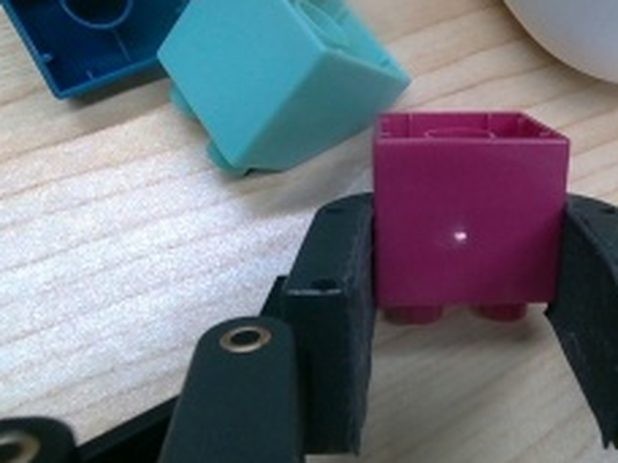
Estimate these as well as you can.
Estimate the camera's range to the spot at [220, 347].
About 6.9 centimetres from the camera.
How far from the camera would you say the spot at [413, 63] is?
I'd estimate 13.5 centimetres.
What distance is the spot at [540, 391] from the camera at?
Approximately 10.4 centimetres.
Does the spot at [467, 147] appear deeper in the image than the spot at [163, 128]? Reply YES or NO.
NO
